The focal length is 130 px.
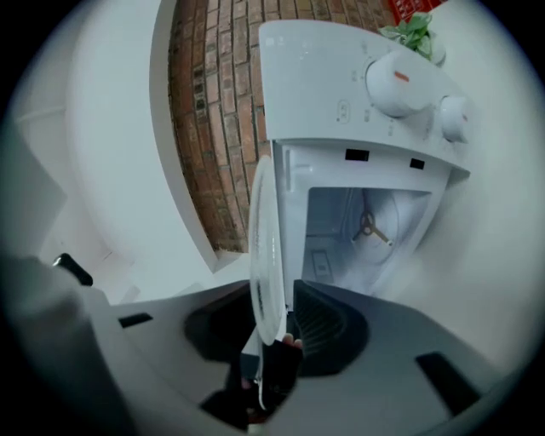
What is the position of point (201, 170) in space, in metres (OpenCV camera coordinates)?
(-0.321, -0.200, 0.486)

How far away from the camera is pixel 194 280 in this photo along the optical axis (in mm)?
587

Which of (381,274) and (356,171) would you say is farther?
(381,274)

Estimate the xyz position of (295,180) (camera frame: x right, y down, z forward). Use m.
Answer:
(0.017, -0.033, 0.115)

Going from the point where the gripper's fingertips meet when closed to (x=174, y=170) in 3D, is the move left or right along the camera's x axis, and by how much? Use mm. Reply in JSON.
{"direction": "left", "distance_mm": 377}

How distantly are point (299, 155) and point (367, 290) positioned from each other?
1.143 feet

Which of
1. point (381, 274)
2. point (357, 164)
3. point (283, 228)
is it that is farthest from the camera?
point (381, 274)

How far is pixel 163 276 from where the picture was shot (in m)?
0.601

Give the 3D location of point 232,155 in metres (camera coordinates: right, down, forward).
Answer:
(-0.169, -0.236, 0.447)

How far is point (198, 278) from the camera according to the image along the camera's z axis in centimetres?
59.7

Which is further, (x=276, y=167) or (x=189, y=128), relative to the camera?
(x=189, y=128)

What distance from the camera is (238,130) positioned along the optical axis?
0.398m

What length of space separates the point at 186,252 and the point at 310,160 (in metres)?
0.680

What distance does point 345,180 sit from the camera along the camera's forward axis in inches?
4.34

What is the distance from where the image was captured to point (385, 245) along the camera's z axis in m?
0.218

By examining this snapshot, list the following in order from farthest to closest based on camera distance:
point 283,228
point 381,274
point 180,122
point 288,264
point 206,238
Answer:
point 206,238
point 180,122
point 381,274
point 288,264
point 283,228

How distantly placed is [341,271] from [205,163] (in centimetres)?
63.9

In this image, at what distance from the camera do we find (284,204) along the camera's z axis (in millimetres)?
129

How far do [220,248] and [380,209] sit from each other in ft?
2.529

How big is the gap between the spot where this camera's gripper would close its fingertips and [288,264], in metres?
0.077

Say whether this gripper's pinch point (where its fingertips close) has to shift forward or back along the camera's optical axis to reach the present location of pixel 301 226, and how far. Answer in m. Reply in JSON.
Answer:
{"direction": "forward", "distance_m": 0.036}

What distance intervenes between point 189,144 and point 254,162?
0.292m

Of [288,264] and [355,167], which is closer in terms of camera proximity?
[355,167]

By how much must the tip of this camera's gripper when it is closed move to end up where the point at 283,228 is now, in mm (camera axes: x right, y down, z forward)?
(15, -40, 38)

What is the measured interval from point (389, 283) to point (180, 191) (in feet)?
2.345

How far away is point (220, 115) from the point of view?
1.212 feet

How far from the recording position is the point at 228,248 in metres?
0.711
